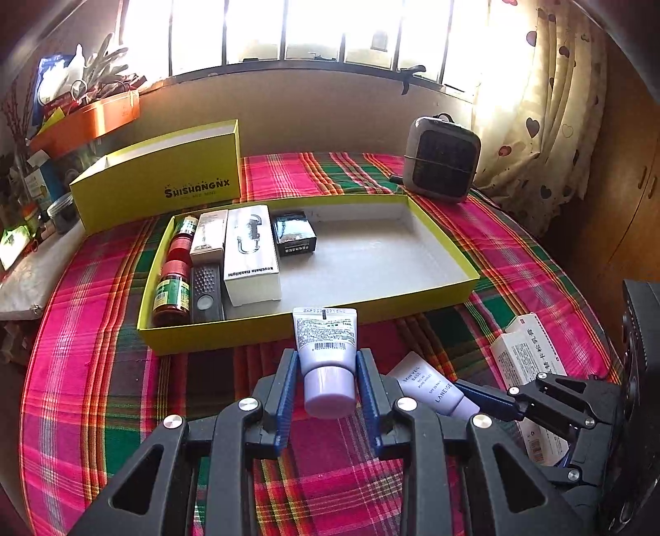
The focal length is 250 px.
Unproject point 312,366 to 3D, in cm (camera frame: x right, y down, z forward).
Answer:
(-0.6, 3.4, 10.8)

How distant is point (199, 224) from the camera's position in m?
0.22

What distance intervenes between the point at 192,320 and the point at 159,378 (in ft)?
0.17

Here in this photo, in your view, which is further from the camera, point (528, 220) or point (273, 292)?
point (528, 220)

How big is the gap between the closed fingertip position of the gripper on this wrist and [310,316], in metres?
0.02

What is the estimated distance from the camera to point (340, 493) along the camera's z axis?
0.368 feet

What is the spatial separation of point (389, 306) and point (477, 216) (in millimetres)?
306

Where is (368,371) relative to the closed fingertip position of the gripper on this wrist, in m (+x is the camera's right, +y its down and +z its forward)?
(0.017, -0.001, -0.031)

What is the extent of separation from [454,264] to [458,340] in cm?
7.8

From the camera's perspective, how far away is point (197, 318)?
15.9 centimetres

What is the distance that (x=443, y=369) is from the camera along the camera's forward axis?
173mm

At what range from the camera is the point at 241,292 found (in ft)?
0.60

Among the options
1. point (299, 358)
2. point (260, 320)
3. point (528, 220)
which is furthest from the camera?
point (528, 220)

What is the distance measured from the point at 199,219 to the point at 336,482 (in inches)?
9.86

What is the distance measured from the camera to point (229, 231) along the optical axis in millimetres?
212

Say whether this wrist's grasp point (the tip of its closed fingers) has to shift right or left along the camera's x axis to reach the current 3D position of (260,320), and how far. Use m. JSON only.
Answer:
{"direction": "left", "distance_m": 0.042}

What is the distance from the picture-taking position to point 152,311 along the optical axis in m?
0.16

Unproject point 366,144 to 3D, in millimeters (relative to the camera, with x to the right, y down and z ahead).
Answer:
(102, -375, 569)

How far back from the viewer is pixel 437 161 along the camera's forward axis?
32.4 cm

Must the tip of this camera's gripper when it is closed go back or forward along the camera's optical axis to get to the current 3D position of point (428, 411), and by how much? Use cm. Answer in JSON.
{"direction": "back", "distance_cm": 5.8}

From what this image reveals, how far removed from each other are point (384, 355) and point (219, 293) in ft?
0.43

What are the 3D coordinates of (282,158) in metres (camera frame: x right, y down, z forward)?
(-0.088, -0.257, 0.445)

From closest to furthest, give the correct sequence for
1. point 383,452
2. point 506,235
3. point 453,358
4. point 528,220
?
point 383,452 → point 453,358 → point 506,235 → point 528,220

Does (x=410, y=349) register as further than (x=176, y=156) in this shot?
No

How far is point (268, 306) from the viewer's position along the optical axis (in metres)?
0.20

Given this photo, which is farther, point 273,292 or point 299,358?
point 273,292

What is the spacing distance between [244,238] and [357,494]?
209mm
